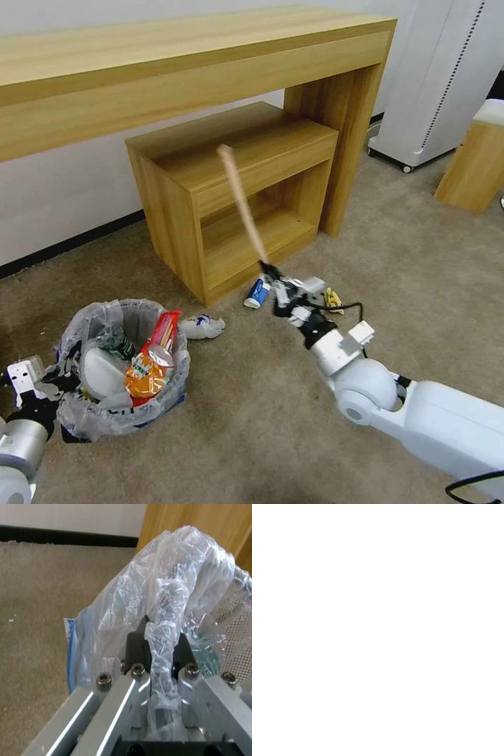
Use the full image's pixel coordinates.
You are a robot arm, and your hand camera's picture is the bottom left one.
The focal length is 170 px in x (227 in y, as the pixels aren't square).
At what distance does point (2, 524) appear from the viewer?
0.699m

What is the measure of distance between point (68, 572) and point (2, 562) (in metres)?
0.230

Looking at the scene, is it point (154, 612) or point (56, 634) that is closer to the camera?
point (154, 612)

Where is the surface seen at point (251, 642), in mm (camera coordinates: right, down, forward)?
(148, 12, 190)

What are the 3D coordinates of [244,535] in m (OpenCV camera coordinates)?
(0.263, -0.158, 0.358)

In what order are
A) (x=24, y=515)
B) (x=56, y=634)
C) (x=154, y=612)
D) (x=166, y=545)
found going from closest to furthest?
(x=154, y=612), (x=166, y=545), (x=56, y=634), (x=24, y=515)

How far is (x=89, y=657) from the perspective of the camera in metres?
0.135

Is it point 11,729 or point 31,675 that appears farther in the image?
point 31,675

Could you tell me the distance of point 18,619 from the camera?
21.06 inches

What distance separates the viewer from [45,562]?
0.723 meters

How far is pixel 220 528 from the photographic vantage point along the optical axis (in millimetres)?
402

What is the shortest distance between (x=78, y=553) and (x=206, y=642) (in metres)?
0.782

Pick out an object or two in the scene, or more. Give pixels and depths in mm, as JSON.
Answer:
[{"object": "translucent plastic bag", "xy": [166, 595], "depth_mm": 103}]

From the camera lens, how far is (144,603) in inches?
4.90

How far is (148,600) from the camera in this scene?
12.1 centimetres

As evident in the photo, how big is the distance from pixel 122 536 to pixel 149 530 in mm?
339

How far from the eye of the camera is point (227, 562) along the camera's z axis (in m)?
0.148

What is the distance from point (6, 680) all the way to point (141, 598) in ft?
1.437
